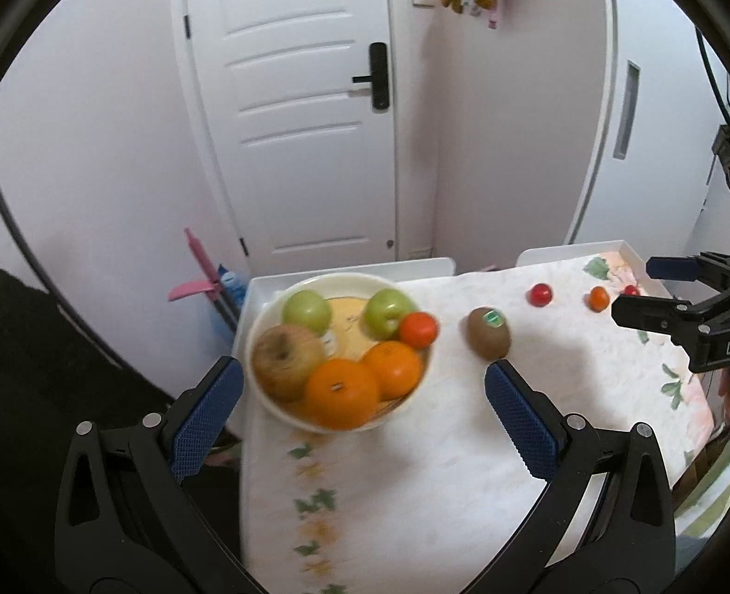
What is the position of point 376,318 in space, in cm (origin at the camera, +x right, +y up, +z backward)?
(1.2, -2.2, -29.0)

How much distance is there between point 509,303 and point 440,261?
10.9 centimetres

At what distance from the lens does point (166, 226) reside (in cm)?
74.4

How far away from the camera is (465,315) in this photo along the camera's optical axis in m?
0.34

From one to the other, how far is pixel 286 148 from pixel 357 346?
0.97 m

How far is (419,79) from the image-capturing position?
82.6cm

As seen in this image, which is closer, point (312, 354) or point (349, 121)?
point (312, 354)

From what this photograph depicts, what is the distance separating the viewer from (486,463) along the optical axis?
8.46 inches

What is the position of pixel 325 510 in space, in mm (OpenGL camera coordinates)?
(-34, -187, -196)

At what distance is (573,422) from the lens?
0.208 feet

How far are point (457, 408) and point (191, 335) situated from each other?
923mm

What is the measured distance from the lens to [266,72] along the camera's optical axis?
0.75m

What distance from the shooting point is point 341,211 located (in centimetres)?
123.2

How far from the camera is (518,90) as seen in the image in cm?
44.8

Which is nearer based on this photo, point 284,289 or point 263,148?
point 284,289

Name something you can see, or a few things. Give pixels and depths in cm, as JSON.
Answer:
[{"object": "red tomato", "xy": [539, 294], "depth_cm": 32.5}, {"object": "brown kiwi", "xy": [489, 331], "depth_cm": 28.0}, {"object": "small orange fruit", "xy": [599, 298], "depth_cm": 30.3}, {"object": "cream bowl", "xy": [268, 313], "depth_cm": 31.5}]

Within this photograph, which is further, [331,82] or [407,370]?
[331,82]

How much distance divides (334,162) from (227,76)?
57.1cm
